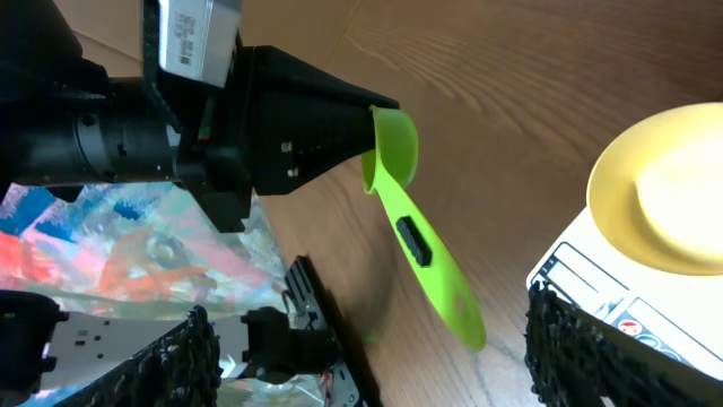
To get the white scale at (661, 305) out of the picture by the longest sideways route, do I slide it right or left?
left

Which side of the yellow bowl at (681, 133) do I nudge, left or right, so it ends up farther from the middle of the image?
left

